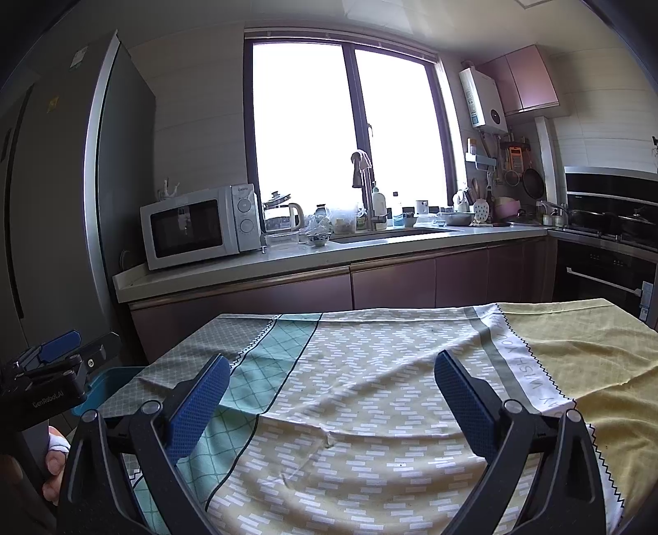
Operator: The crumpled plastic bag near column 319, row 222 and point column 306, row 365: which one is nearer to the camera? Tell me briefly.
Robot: Point column 306, row 365, it seems.
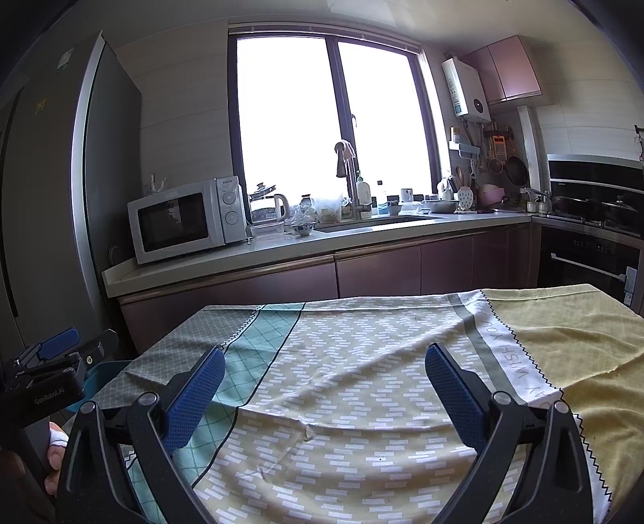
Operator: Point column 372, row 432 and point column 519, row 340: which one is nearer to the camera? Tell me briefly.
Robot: Point column 372, row 432, it seems.
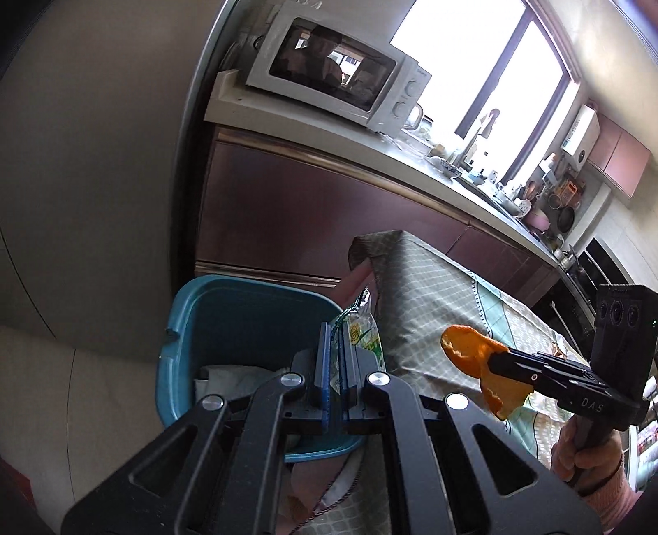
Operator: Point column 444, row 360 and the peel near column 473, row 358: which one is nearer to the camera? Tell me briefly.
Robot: The peel near column 473, row 358, it seems.
